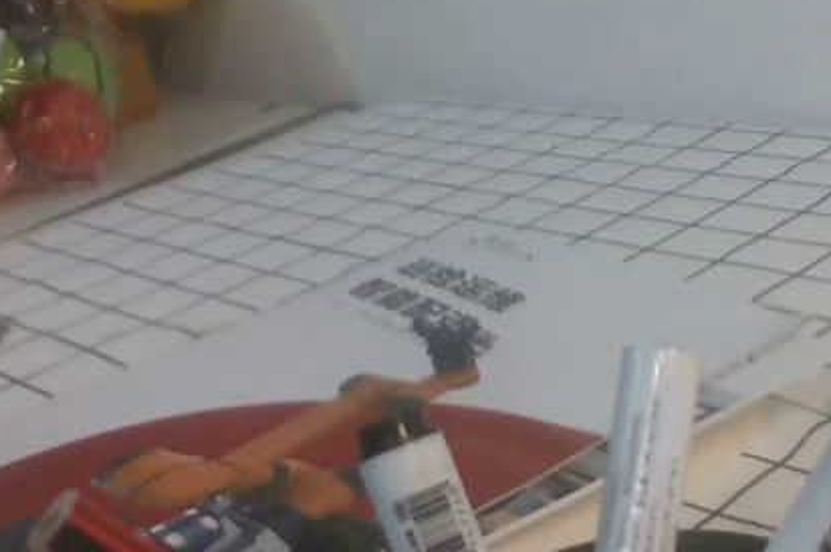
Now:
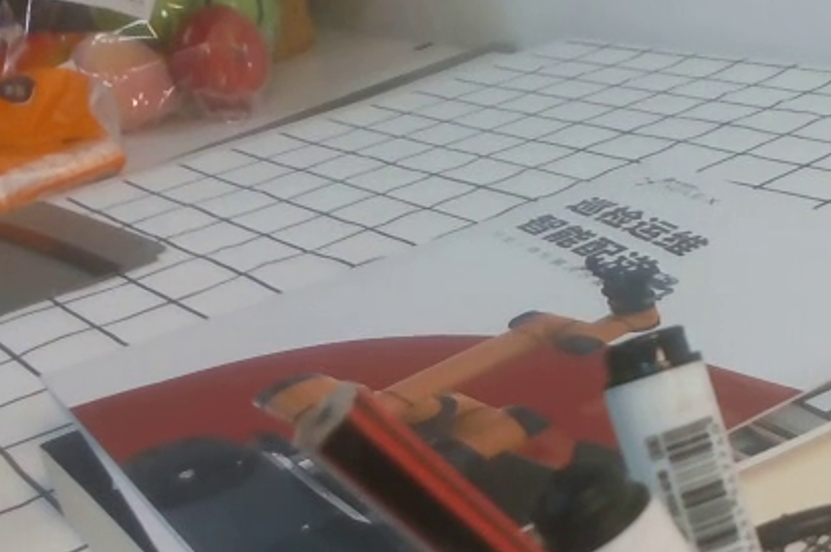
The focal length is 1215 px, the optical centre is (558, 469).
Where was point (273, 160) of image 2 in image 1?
[117, 231]
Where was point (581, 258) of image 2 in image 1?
[408, 320]
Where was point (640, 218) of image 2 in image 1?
[463, 277]
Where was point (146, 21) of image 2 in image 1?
out of view
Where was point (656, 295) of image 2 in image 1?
[477, 351]
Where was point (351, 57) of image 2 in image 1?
[196, 123]
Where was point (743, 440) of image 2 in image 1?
[550, 485]
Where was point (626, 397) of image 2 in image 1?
[376, 468]
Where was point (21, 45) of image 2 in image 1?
out of view
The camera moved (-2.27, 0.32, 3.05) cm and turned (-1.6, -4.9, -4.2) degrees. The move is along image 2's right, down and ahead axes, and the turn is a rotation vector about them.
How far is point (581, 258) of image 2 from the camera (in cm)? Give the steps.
In image 1: (408, 320)
Lens distortion: small
Corrected for the turn = (408, 320) rotated by (1.6, 4.9, 4.2) degrees = (525, 280)
Disparity in x = 525 - 581 = -56 px
Pixels from centre = 525 - 558 = -33 px
Depth = (focal length * move right - pixels from centre * move ahead) / disparity = (1215 * (-2.27) - (-33) * 3.05) / (-56) = (-2758.05 - (-100.65)) / (-56) = -2657.4 / (-56) = 47.5 cm
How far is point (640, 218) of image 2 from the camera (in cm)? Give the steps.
In image 1: (463, 277)
Lens distortion: small
Corrected for the turn = (463, 277) rotated by (1.6, 4.9, 4.2) degrees = (582, 240)
Disparity in x = 582 - 640 = -58 px
Pixels from centre = 582 - 558 = 24 px
Depth = (focal length * move right - pixels from centre * move ahead) / disparity = (1215 * (-2.27) - 24 * 3.05) / (-58) = (-2758.05 - 73.2) / (-58) = -2831.25 / (-58) = 48.8 cm
